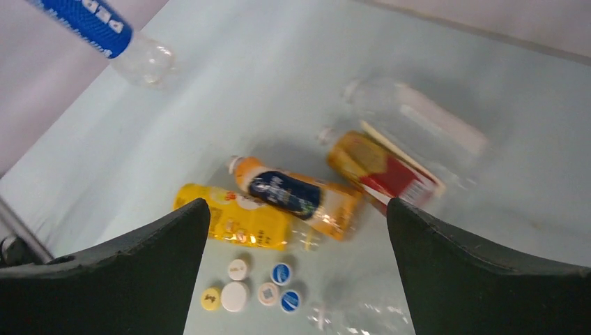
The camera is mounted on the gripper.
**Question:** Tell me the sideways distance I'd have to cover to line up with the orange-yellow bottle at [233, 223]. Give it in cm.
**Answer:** left by 8.8 cm

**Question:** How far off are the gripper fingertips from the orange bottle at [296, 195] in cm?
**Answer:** 25.3 cm

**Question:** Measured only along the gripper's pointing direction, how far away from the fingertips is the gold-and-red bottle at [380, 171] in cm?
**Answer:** 15.7 cm

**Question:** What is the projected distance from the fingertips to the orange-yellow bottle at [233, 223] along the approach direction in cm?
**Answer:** 12.2 cm

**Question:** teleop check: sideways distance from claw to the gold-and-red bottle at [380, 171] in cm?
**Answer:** right by 10.5 cm

